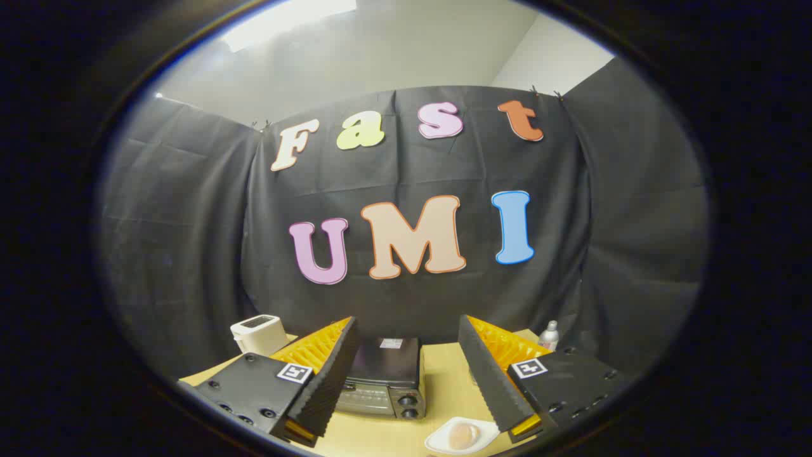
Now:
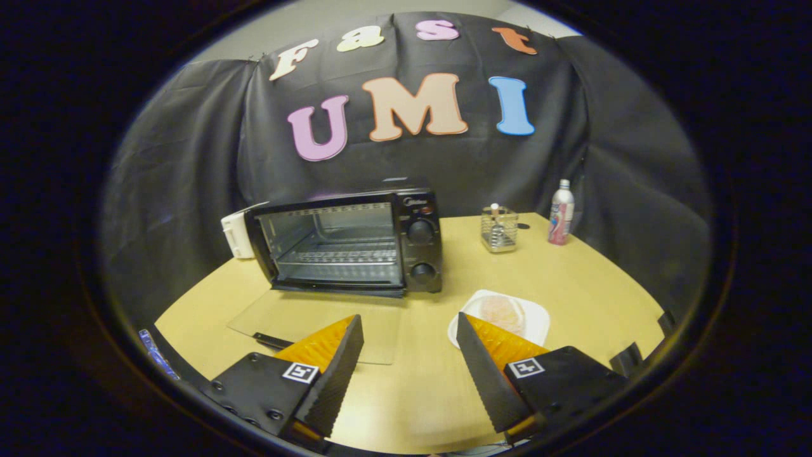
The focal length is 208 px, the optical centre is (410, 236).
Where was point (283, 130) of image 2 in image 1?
[286, 240]
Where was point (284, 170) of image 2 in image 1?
[287, 281]
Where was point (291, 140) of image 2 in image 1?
[293, 255]
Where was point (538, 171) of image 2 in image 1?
[535, 294]
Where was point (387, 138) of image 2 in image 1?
[386, 276]
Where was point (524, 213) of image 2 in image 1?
[518, 333]
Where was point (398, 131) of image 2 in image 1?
[397, 269]
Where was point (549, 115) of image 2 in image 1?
[551, 231]
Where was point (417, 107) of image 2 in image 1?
[416, 243]
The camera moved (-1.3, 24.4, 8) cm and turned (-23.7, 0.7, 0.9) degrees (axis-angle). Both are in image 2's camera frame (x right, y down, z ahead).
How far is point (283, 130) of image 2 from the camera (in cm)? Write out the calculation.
Same point in image 1: (286, 240)
Lens distortion: too large to triangulate
Depth ≈ 67.0 cm
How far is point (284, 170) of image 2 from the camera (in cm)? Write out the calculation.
Same point in image 1: (287, 281)
Lens distortion: too large to triangulate
Depth ≈ 74.8 cm
